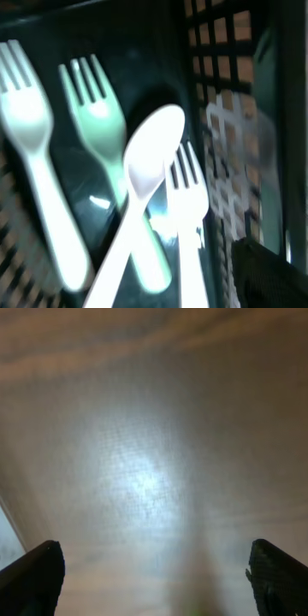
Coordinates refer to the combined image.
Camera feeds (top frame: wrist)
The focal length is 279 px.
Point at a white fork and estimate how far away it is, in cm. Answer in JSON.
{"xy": [36, 146], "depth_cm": 15.2}
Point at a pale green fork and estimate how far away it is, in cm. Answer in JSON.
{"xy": [99, 128], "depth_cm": 15.3}
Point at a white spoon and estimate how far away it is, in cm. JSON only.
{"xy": [145, 162], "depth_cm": 14.8}
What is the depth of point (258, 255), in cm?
7.9
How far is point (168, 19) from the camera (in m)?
0.136
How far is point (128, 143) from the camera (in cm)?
15.4
